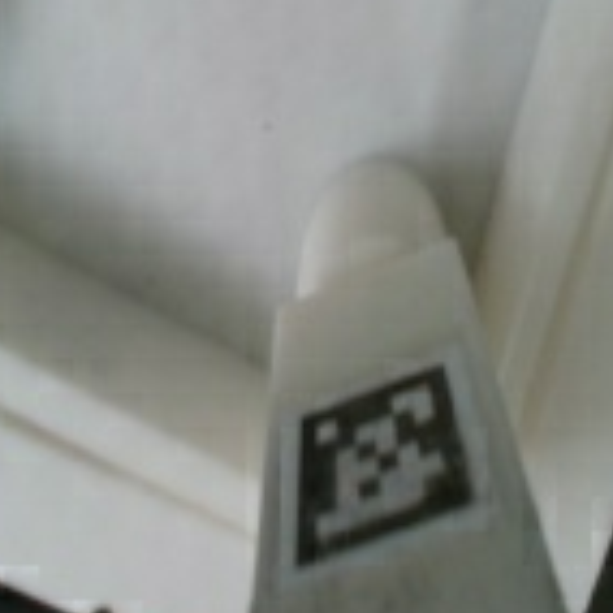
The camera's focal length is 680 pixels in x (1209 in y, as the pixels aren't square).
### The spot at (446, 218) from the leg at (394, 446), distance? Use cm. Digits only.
6.5

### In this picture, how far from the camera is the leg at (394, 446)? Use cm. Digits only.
8.4

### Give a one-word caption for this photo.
Marker

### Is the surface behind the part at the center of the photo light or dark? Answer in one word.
Light

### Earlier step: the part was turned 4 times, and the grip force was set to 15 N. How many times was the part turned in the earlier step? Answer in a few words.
4 times

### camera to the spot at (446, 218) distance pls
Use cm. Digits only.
14.4

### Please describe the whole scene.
A pale, tapering part with a rounded end and a square black-and-white marker stuck on it reaches up from the bottom of the view. Behind it is a light grey surface, with off-white rails or edges on the left and right. The image is blurry, and small dark shapes show at the bottom corners.

